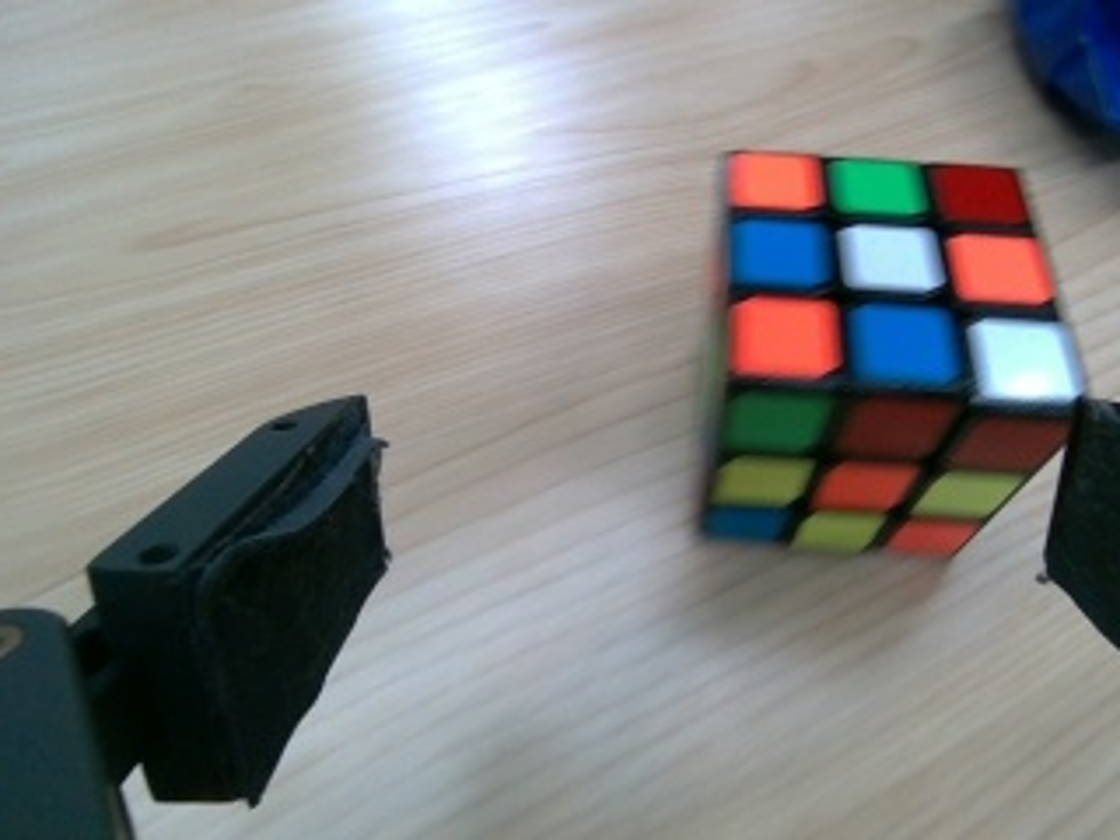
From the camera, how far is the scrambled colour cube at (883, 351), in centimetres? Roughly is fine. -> Roughly 11 centimetres.
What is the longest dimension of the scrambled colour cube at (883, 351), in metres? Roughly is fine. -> Roughly 0.07 metres.
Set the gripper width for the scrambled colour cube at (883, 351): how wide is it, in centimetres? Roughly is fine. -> Roughly 5 centimetres.
